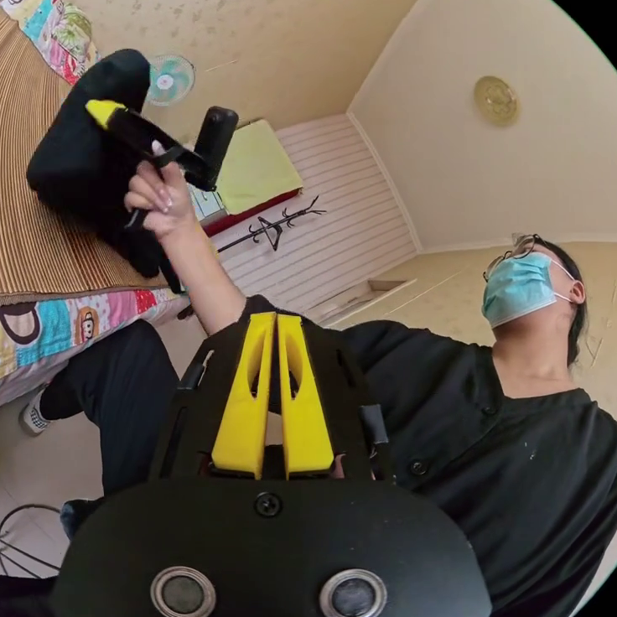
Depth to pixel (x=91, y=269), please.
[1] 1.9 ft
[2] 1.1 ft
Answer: 2
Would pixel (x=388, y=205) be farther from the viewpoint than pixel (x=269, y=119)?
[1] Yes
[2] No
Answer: 1
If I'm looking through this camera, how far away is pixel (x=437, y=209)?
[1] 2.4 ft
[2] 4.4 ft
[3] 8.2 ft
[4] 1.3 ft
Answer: 3
